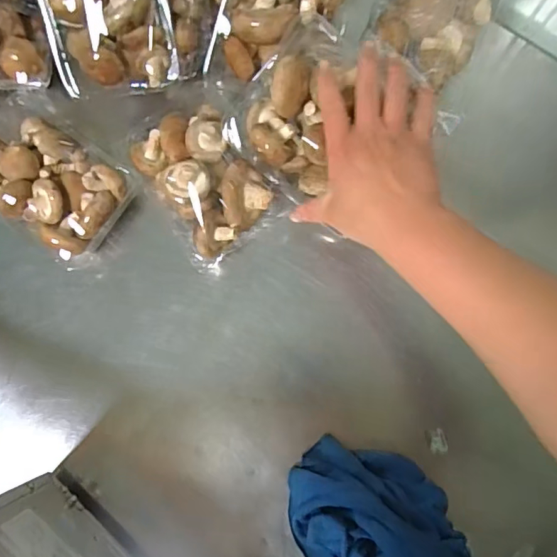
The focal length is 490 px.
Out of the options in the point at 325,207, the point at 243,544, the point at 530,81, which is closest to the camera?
the point at 325,207

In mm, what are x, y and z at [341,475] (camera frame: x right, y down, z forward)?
(60, 193, 471)

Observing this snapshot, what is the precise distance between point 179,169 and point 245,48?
5.06 inches

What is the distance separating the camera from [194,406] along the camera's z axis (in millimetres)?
508

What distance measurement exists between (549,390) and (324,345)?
9.93 inches

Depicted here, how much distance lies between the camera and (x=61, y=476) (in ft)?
1.618

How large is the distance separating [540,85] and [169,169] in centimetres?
38.7

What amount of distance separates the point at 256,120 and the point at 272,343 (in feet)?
0.727

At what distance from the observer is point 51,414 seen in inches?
19.83

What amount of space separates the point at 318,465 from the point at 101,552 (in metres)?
0.229

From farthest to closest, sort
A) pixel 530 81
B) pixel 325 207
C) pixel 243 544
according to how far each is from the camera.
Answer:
pixel 530 81 → pixel 243 544 → pixel 325 207

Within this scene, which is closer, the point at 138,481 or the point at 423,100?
the point at 423,100

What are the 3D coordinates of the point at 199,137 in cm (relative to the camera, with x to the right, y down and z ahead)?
(-8.0, -13.5, 48.6)

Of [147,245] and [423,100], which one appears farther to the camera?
[147,245]

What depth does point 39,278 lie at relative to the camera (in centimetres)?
52.1

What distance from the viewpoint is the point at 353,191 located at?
407 millimetres

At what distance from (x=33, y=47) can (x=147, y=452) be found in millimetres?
448

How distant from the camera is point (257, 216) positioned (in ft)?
1.686

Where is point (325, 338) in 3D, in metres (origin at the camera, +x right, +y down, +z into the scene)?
(0.047, 0.066, 0.531)

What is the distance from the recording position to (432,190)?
1.273ft

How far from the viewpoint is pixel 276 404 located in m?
0.512

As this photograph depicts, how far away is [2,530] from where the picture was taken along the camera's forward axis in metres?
0.350

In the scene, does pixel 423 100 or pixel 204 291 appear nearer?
pixel 423 100
